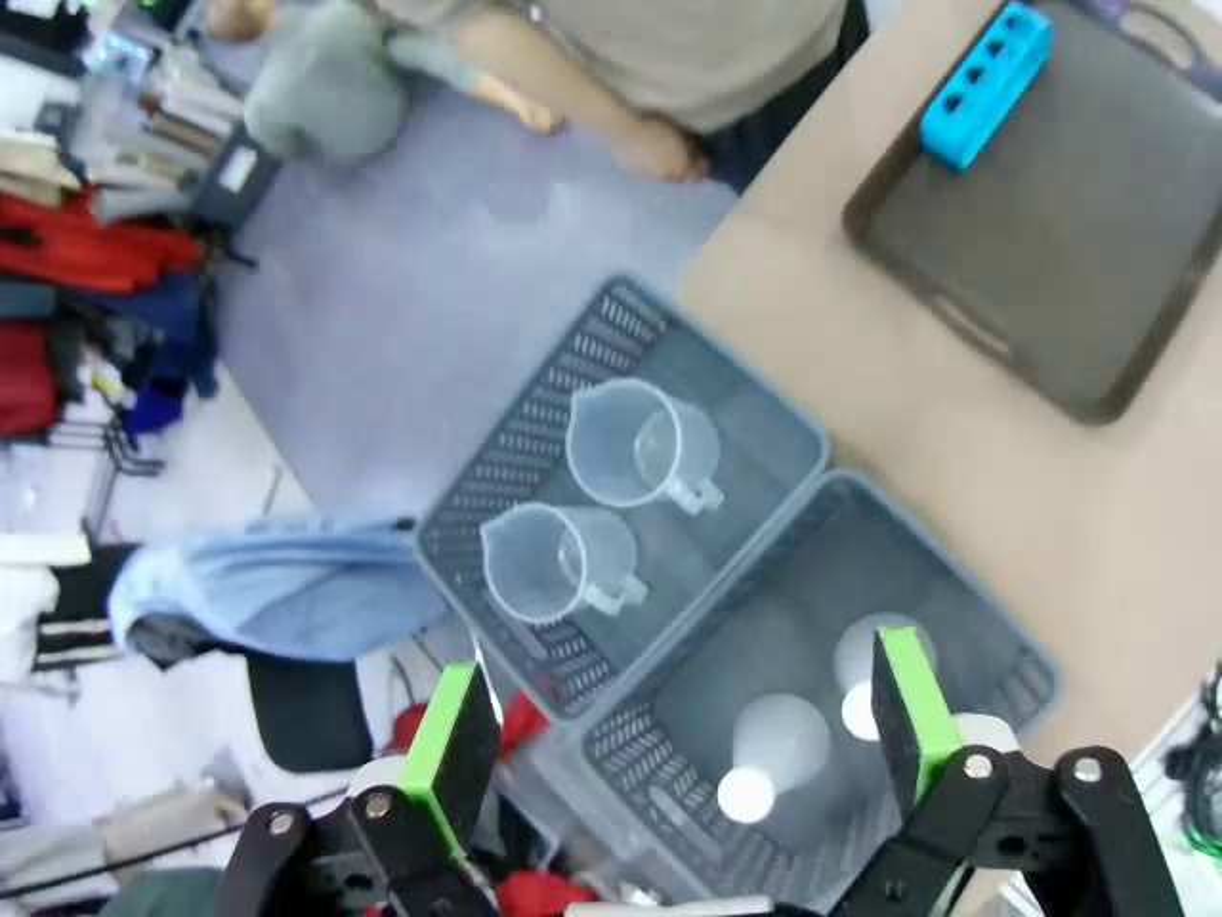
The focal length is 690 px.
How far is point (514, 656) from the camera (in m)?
0.55
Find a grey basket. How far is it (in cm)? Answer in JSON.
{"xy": [625, 335], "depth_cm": 58.6}
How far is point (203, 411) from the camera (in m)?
2.52
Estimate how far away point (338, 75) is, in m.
1.71
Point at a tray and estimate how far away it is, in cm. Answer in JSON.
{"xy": [1062, 253], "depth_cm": 47.8}
